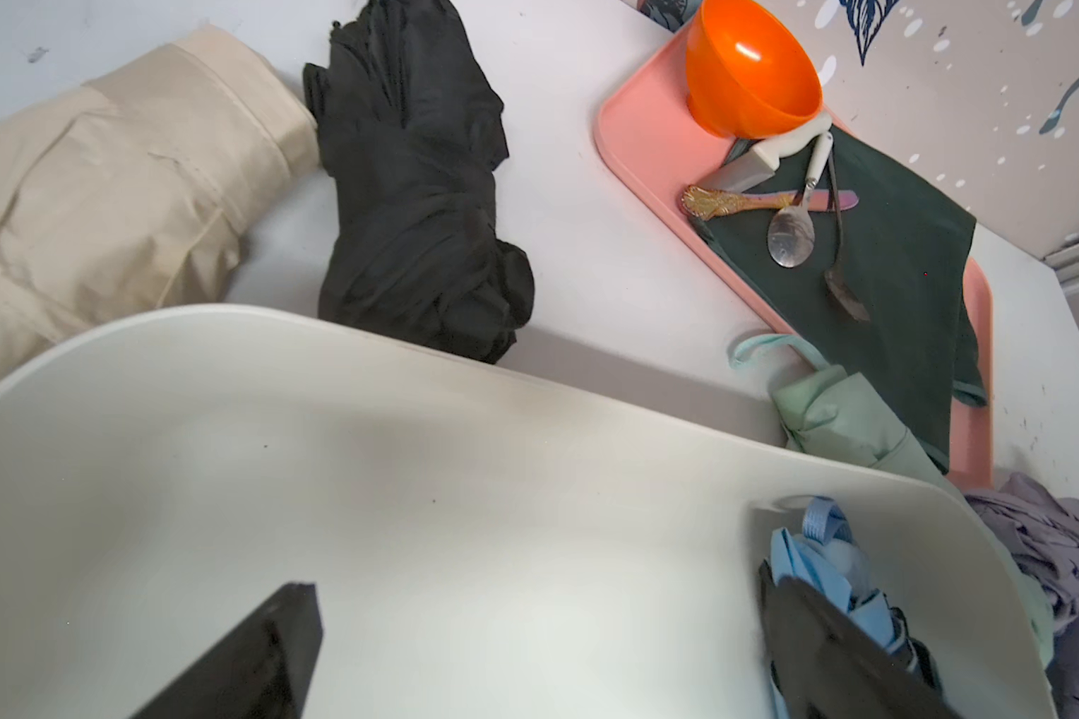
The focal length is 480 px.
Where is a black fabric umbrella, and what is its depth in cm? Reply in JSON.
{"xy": [424, 280], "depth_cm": 17.0}
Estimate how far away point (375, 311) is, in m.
0.166
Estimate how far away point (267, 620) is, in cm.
7.9
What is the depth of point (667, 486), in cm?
22.9
